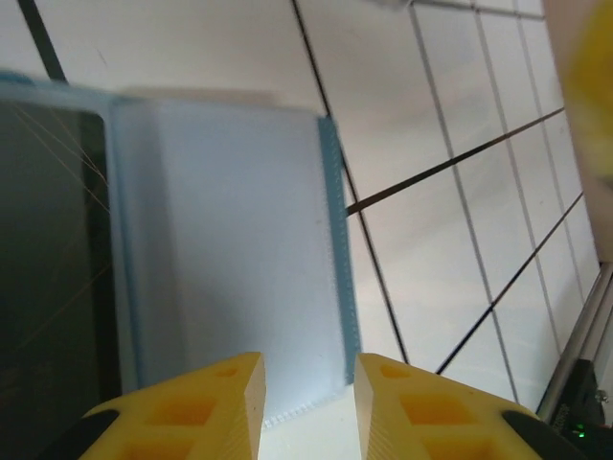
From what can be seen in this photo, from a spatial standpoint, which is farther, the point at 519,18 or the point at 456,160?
the point at 519,18

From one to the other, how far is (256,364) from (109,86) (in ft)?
0.286

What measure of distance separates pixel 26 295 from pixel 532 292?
12.94 inches

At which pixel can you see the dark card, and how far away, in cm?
(48, 287), 8.3 cm

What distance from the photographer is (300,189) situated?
131 mm

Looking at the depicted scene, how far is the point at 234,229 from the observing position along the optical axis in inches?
4.44

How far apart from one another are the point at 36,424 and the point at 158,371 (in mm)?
26

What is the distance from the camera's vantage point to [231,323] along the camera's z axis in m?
0.110

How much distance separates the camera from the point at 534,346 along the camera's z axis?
293 millimetres

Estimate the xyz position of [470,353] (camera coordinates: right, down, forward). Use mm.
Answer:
(99, 72, 226)

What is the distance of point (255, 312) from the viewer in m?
0.115

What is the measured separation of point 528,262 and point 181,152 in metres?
0.294

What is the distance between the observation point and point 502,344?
25.6 centimetres

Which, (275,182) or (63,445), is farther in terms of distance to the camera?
(275,182)

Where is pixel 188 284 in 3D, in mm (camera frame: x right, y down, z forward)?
(-32, 14, 103)

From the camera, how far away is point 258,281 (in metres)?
0.116

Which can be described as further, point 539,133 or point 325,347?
point 539,133

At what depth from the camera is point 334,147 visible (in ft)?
0.493
